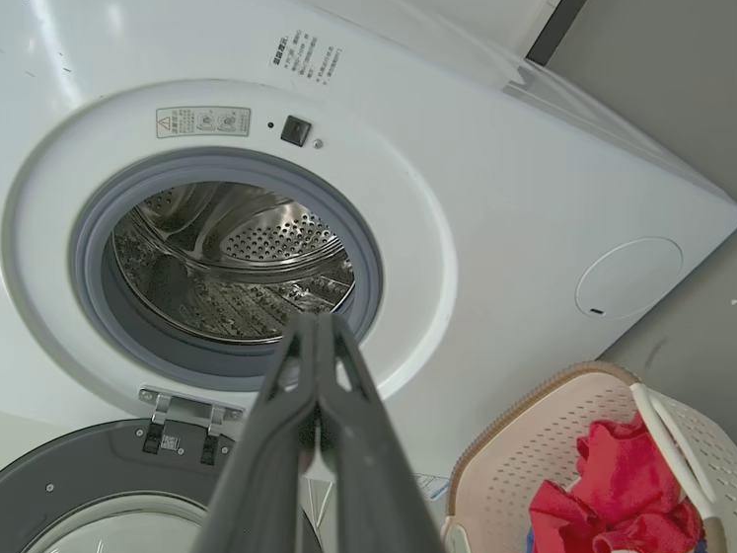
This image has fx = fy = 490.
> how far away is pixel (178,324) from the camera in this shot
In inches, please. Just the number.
25.7
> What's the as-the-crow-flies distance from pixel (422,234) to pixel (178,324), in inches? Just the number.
14.5
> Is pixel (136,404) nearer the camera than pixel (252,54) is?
Nope
